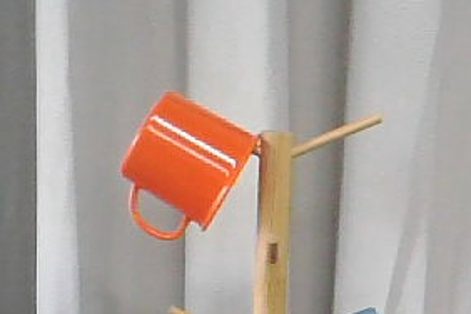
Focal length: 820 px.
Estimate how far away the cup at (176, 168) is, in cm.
49.8
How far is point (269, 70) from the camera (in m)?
0.641
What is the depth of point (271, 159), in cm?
52.0
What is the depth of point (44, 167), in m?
0.693
